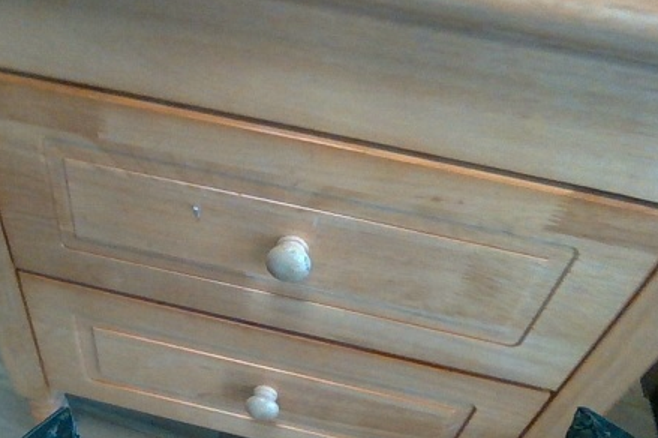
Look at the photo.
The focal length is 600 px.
The side of the image the knob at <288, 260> must move toward to reach the drawer at <152, 357> is the left.
Sliding the drawer at <152, 357> over to the knob would move it in the image in this vertical direction: up.
